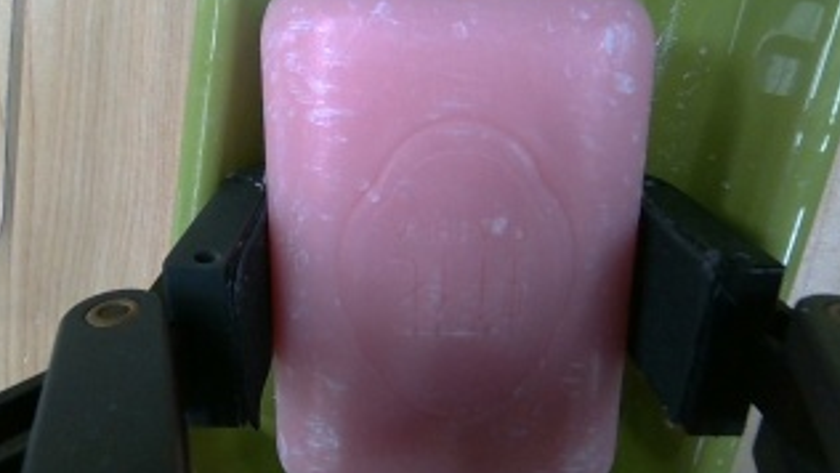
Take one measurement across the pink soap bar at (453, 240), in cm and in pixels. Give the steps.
Physical size ≈ 4.4 cm
Opposite edges: (272, 240), (633, 240)
Apparent size = 633 - 272 = 361 px
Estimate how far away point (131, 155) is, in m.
0.126
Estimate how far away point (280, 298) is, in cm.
7.1
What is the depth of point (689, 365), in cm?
6.5
